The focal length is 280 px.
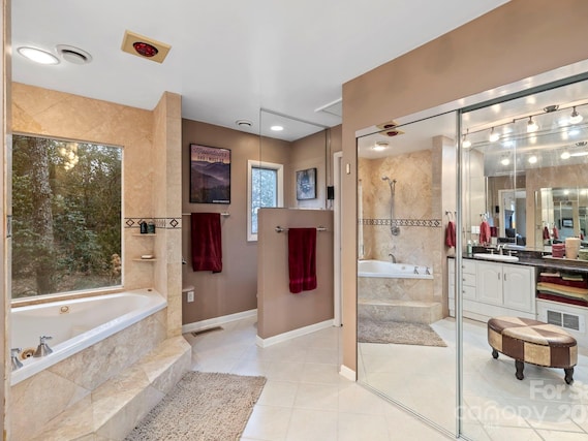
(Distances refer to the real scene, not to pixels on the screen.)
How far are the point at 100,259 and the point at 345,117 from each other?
2.86m

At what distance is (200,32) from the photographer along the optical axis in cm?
184

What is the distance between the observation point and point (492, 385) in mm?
1825

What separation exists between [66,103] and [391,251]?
3.39m

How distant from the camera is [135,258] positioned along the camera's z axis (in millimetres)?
3118

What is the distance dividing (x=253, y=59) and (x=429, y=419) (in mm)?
2845

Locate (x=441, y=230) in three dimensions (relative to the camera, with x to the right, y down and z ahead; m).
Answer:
(1.14, 0.08, 2.11)

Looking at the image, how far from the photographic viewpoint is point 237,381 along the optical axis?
237 cm

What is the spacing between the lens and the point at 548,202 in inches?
66.4

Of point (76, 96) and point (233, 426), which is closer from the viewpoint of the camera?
point (233, 426)

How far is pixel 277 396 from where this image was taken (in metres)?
2.17

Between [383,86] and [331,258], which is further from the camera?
[331,258]

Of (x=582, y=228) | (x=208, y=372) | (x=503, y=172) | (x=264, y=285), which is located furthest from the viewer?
(x=264, y=285)

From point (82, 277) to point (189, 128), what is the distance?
1978 mm

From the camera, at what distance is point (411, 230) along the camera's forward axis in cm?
249

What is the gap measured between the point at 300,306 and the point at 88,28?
9.87 ft

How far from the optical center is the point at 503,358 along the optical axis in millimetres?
1817

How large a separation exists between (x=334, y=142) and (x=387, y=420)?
2.89 meters

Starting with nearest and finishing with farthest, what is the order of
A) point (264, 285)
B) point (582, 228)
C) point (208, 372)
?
point (582, 228)
point (208, 372)
point (264, 285)

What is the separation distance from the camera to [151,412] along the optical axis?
2017 mm

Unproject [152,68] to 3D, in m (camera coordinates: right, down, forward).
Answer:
(-1.13, -1.22, 2.30)

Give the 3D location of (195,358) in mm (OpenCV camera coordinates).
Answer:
(-948, 1347, 2778)

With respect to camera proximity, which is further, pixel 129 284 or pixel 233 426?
pixel 129 284
